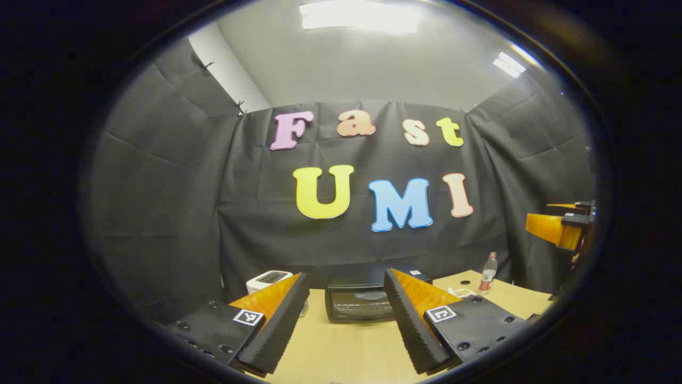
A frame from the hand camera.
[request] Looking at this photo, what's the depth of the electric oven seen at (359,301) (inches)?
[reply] 18.3 in.
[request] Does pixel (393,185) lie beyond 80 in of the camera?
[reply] No.
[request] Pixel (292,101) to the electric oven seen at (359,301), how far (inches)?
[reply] 103.7 in.
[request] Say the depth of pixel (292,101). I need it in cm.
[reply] 205.0 cm.
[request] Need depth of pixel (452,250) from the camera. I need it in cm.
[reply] 81.8 cm.
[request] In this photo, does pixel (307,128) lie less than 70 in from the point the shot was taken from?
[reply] Yes.
